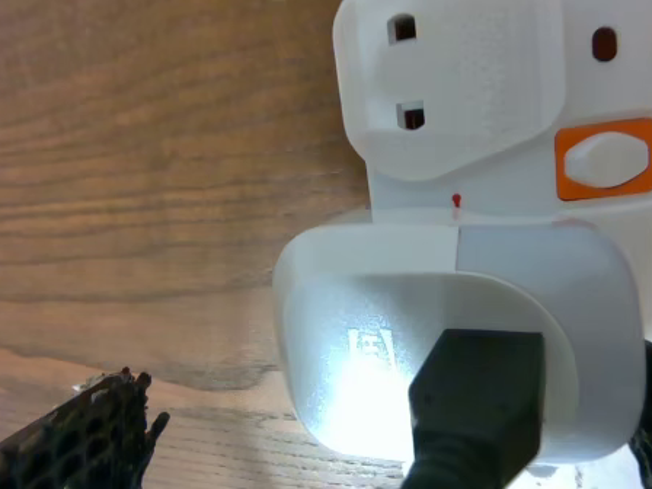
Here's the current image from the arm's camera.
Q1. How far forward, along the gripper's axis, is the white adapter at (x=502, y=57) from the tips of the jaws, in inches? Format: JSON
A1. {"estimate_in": 1}

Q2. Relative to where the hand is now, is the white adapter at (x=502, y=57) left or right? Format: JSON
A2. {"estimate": "right"}

